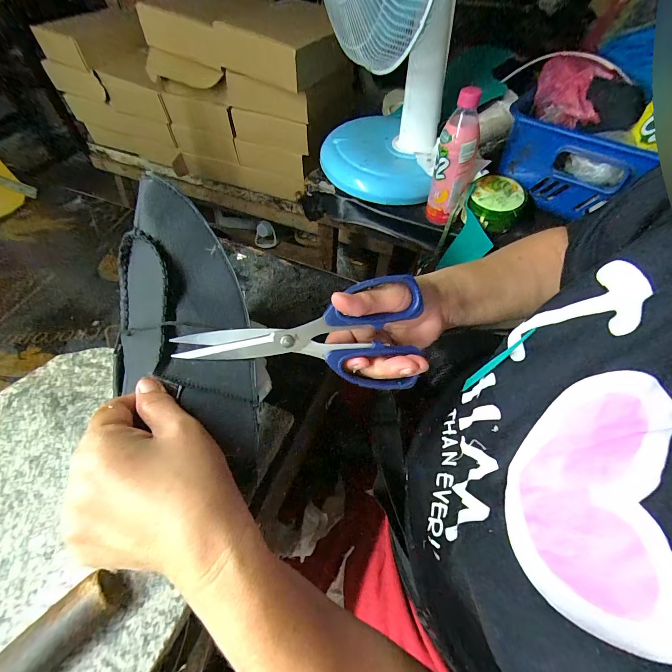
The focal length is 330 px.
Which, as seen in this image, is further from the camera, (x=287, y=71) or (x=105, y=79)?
(x=105, y=79)

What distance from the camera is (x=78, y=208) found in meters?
0.51

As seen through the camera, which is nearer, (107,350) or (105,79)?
(107,350)

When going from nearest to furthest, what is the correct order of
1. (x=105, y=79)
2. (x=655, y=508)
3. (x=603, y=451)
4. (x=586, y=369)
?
(x=655, y=508) < (x=603, y=451) < (x=586, y=369) < (x=105, y=79)

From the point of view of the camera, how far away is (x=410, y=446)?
0.34 meters

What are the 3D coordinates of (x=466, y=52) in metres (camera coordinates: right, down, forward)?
(0.523, -1.141, 1.313)

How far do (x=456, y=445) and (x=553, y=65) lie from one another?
2.233 ft

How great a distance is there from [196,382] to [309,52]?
68.7 cm

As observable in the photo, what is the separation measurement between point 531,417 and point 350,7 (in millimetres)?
575

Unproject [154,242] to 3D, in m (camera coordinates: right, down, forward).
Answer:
(-0.140, -0.072, 0.252)

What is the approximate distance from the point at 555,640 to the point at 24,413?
431mm

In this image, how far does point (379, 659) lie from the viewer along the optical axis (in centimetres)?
18.2

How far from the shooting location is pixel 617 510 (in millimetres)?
147

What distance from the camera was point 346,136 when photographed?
0.69m

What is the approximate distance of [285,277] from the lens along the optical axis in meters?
0.42

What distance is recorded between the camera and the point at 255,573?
161 mm

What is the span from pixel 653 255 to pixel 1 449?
1.653 ft

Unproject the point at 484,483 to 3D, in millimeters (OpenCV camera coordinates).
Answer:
(107, 106, 235)

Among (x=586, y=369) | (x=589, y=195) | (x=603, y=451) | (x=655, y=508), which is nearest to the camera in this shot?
(x=655, y=508)

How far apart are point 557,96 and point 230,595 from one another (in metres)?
0.76

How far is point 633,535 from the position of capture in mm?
138

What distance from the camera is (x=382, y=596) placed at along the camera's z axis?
37.6 cm
